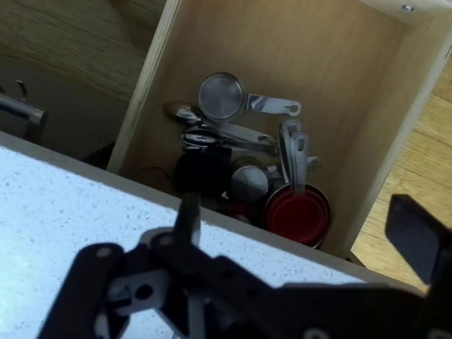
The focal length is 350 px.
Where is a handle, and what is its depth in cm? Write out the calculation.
Pixel: (261, 103)
Edges: (246, 101), (300, 110)
Span in the image = sqrt((300 - 246)**2 + (110 - 101)**2) = 55 px
Real span ~ 6.2 cm
Distance from the camera = focal length * real span / span in the image = 350 * 6.2 / 55 = 39.5 cm
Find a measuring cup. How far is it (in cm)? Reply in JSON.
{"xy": [225, 100], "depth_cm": 39.3}
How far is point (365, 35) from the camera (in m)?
0.40
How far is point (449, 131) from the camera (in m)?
1.11
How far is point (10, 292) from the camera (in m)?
0.29
